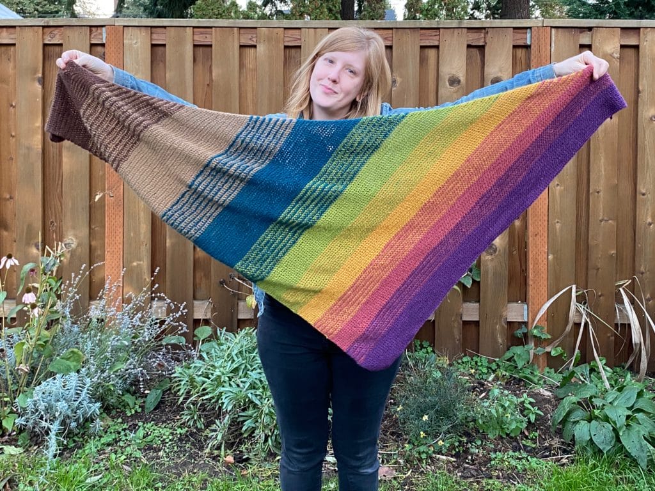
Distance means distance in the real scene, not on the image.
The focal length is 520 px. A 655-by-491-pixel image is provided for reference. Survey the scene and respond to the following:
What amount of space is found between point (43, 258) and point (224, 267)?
3.20ft

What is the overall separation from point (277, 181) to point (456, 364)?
194 centimetres

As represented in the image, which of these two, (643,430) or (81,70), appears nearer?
(81,70)

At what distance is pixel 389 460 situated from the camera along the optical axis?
2348mm

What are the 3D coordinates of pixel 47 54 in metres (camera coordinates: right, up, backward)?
(-1.66, 1.14, -3.10)

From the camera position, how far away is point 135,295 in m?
3.15

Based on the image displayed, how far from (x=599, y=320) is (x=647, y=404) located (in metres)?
0.86

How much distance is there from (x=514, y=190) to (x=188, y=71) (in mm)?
2216

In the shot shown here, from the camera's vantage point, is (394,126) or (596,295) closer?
(394,126)

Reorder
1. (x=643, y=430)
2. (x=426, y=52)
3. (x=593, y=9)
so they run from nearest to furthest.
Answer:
(x=643, y=430) < (x=426, y=52) < (x=593, y=9)

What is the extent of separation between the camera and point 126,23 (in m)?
3.04

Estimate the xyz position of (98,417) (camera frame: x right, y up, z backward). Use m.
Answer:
(-1.09, -0.82, -2.49)

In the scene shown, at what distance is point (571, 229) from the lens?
3086 millimetres

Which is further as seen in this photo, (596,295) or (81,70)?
(596,295)

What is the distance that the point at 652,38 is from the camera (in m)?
3.01

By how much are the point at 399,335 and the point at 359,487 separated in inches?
19.7

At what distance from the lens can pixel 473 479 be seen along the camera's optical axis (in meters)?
2.24

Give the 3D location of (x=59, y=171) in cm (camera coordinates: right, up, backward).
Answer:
(-162, 45, -315)

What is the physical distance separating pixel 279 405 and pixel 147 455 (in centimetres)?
110

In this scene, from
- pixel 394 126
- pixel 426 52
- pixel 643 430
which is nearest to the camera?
pixel 394 126

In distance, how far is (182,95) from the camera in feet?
10.1

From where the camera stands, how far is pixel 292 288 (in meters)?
1.51

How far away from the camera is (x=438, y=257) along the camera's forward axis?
4.97 ft
